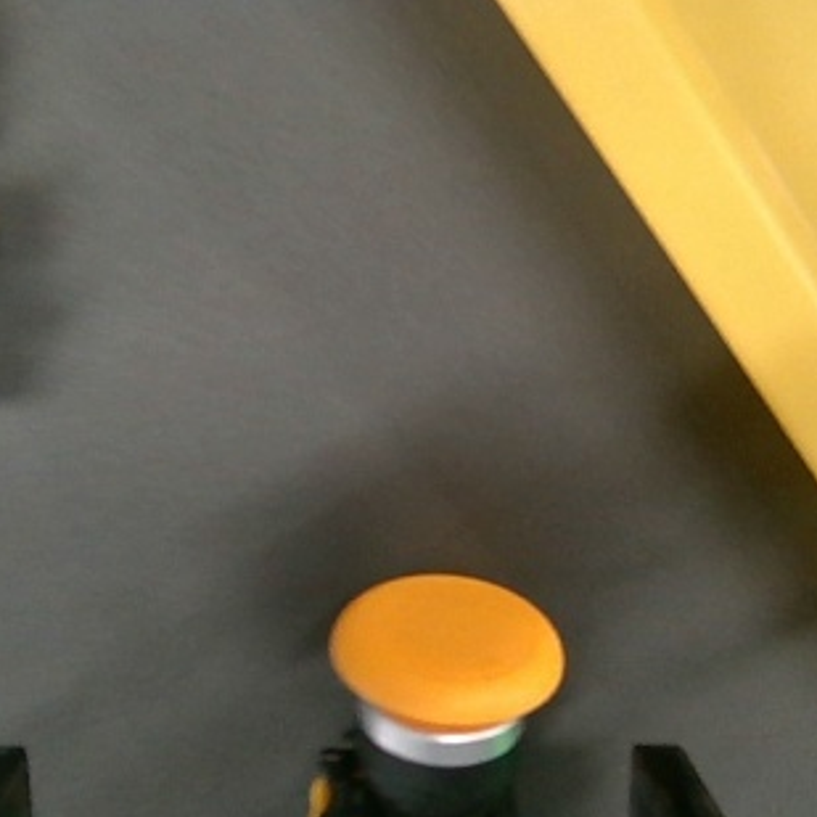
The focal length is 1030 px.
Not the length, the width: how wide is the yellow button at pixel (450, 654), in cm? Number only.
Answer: 3.8
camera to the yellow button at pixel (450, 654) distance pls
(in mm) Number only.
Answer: 167
